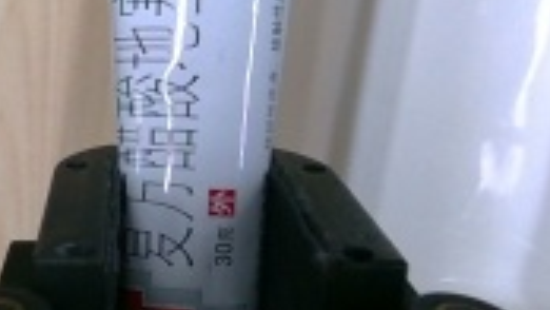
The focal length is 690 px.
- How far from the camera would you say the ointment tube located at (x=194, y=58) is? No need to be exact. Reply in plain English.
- Approximately 9 centimeters.
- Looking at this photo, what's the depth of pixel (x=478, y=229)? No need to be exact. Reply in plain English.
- Estimated at 29 centimeters.
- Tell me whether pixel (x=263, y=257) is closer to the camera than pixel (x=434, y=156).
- Yes
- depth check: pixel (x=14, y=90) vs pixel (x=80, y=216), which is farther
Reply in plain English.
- Looks like pixel (x=14, y=90).
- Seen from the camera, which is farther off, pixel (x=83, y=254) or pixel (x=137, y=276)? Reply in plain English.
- Pixel (x=137, y=276) is more distant.
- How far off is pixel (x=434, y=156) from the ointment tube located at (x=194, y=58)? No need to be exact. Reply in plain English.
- They're about 21 centimeters apart.
